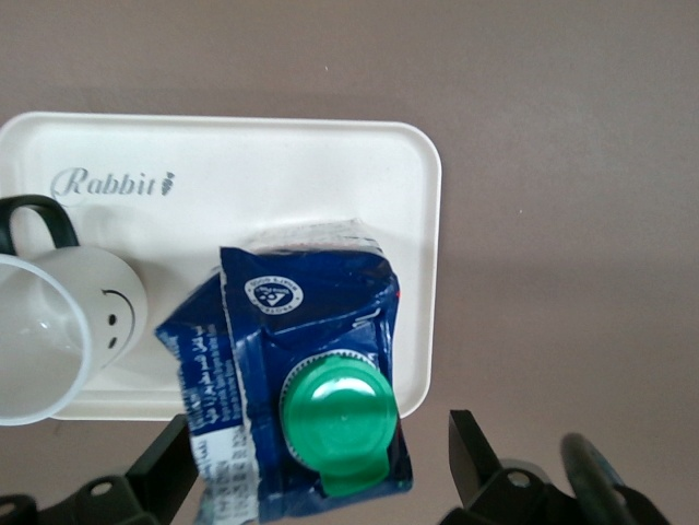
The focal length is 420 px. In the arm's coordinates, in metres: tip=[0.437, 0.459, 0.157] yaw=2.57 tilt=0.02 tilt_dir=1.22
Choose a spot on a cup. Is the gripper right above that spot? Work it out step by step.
Cup: at (73, 306)
Where the gripper would land: (324, 418)
Error right in the picture ≈ -0.136 m
Error up in the picture ≈ 0.030 m
Picture right, in the arm's axes = (cos(yaw), sin(yaw)) = (cos(2.57), sin(2.57)) = (-0.841, 0.541)
Picture up, in the arm's axes = (-sin(yaw), cos(yaw)) = (-0.541, -0.841)
Move = error right · picture right + error up · picture up = -0.136 · (-0.841, 0.541) + 0.030 · (-0.541, -0.841) = (0.098, -0.099) m
Goal = tip + move = (0.437, 0.459) + (0.098, -0.099) = (0.535, 0.360) m
Distance to move = √(0.098² + (-0.099)²) = 0.139 m
Lined up (within 0.02 m)? 0.139 ≥ 0.02, so no
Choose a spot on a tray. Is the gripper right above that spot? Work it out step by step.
Tray: at (158, 190)
Where the gripper would land: (324, 418)
Error right in the picture ≈ -0.123 m
Error up in the picture ≈ 0.095 m
Picture right, in the arm's axes = (cos(yaw), sin(yaw)) = (cos(2.57), sin(2.57)) = (-0.841, 0.541)
Picture up, in the arm's axes = (-sin(yaw), cos(yaw)) = (-0.541, -0.841)
Move = error right · picture right + error up · picture up = -0.123 · (-0.841, 0.541) + 0.095 · (-0.541, -0.841) = (0.052, -0.146) m
Goal = tip + move = (0.437, 0.459) + (0.052, -0.146) = (0.489, 0.313) m
Distance to move = √(0.052² + (-0.146)²) = 0.155 m
Lined up (within 0.02 m)? 0.155 ≥ 0.02, so no
